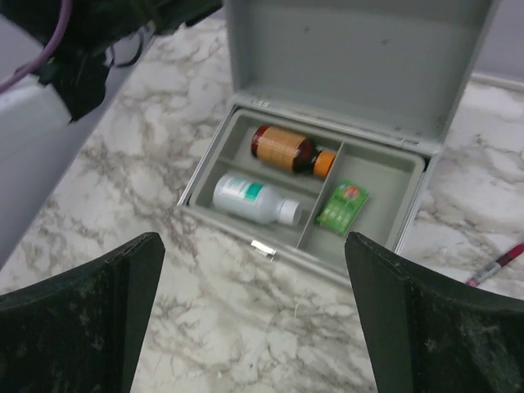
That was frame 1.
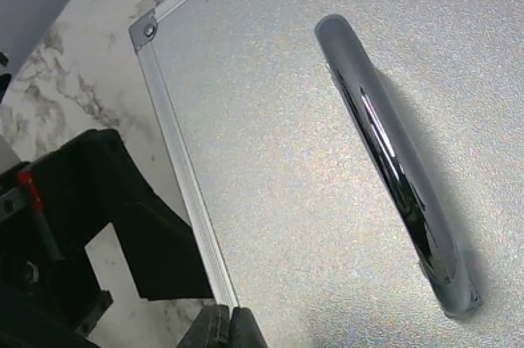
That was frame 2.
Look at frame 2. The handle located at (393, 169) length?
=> 9.1 centimeters.
